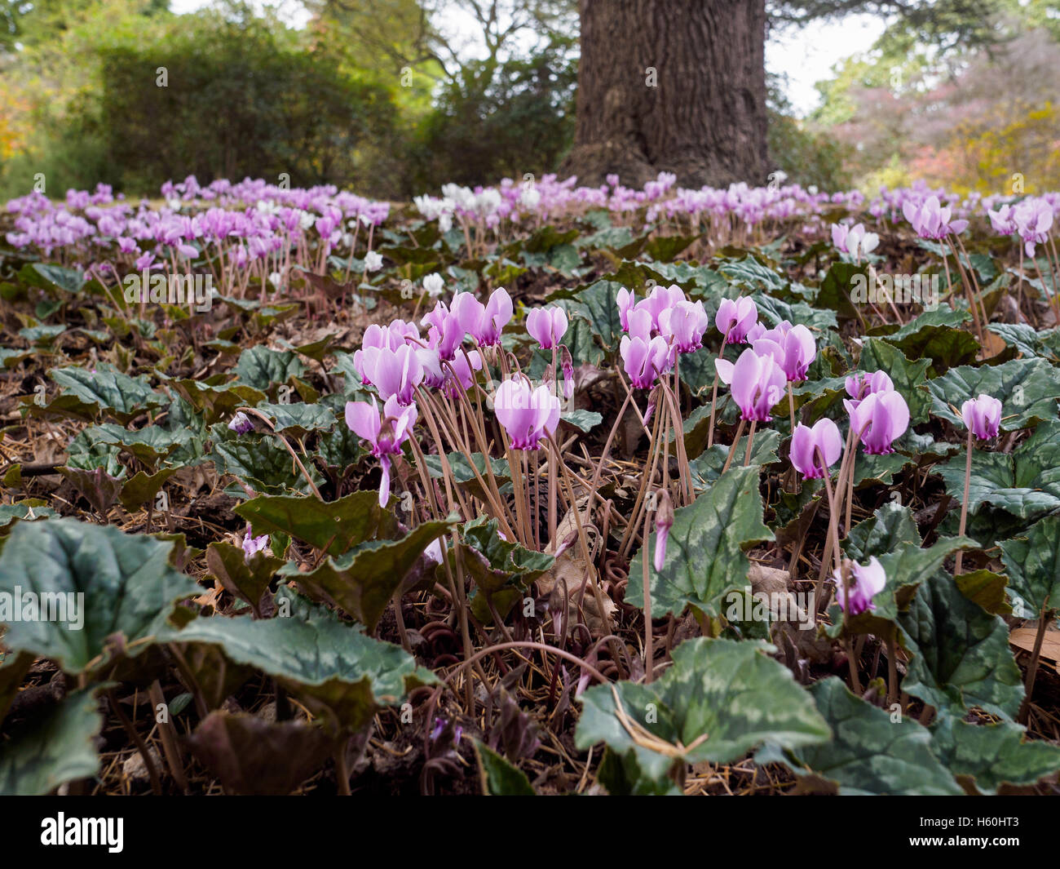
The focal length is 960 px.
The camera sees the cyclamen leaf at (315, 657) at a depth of 14 inches.
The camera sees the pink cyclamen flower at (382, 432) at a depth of 15 inches.
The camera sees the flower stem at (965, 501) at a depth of 17 inches.
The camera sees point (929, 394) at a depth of 21 inches.
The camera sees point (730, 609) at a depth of 15 inches.
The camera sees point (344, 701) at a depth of 13 inches.
